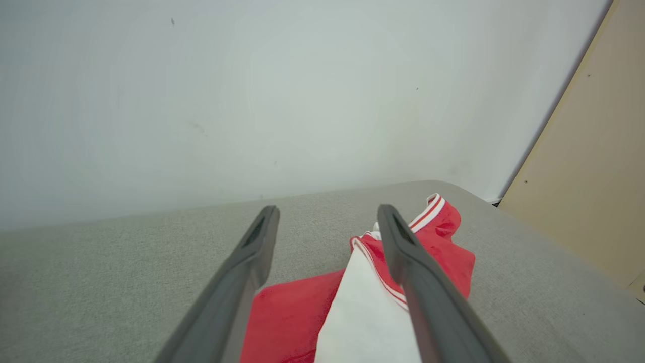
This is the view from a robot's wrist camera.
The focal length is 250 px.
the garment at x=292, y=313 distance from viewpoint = 21.7 cm
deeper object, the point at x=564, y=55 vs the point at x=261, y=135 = the point at x=564, y=55
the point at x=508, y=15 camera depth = 68.4 cm
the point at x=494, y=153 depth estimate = 100.9 cm
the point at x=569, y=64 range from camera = 95.1 cm
